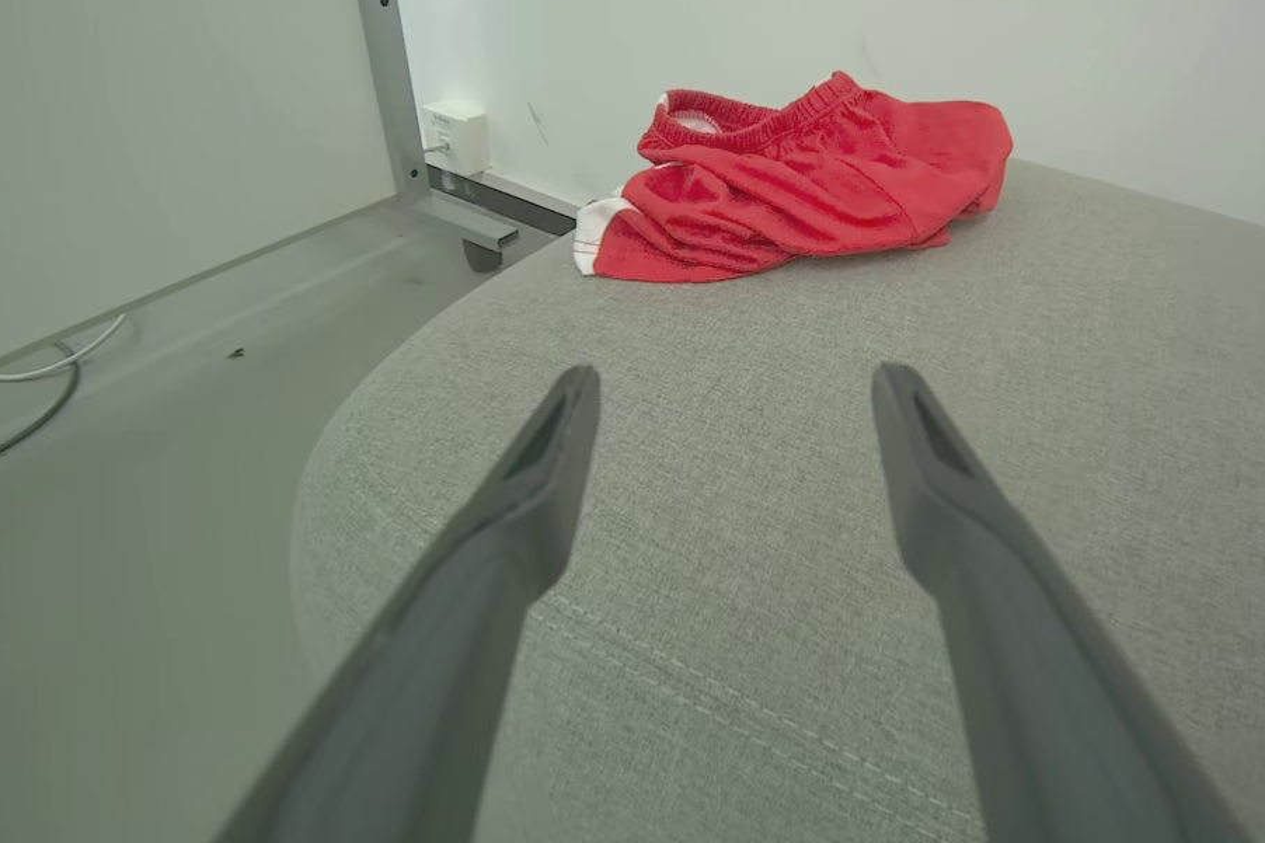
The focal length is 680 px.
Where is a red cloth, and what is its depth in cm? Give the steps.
Position in the image: (843, 174)
Edges: (619, 193), (1008, 151)
Span in pixels = √((1008 - 619)² + (193 - 151)²) = 391 px
True span ≈ 22.4 cm
Depth = focal length × true span / span in pixels = 680 × 22.4 / 391 = 39.0 cm
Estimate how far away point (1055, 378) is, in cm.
29.3
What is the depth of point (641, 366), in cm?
29.5
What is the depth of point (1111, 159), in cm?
65.7
